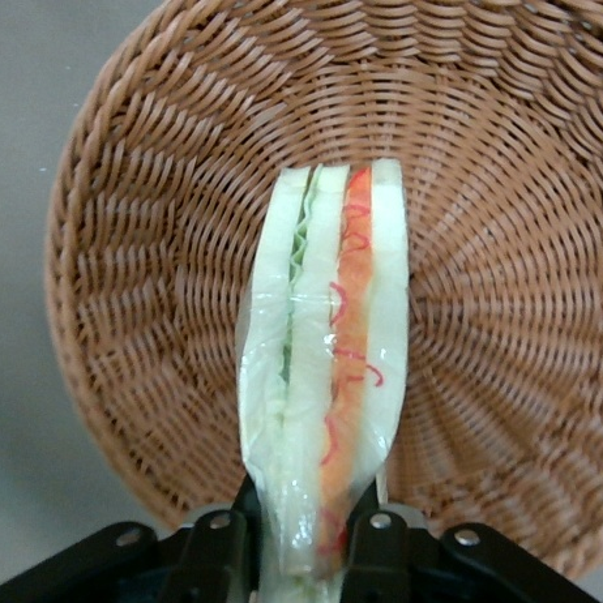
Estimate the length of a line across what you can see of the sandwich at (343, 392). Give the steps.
True size ~ 4.6 cm
Edges: (238, 392), (403, 392)
Size in the image = 403 - 238 = 165 px
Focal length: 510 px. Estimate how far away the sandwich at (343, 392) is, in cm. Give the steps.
Depth = focal length * true size / size in the image = 510 * 4.6 / 165 = 14.2 cm
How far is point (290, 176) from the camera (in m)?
0.167
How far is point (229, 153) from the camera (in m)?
0.242
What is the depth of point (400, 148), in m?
0.232
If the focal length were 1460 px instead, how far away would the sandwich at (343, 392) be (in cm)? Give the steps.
Depth = focal length * true size / size in the image = 1460 * 4.6 / 165 = 40.7 cm
